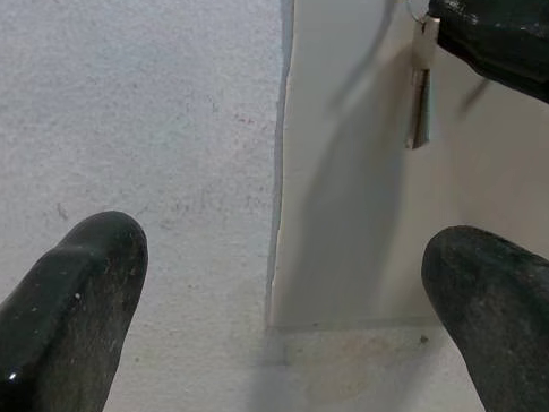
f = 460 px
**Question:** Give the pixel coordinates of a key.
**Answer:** 421,89

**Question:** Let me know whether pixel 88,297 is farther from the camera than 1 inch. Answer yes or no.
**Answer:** yes

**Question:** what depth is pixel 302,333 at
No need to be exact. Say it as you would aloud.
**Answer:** ten inches

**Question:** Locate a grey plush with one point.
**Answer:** grey plush not found

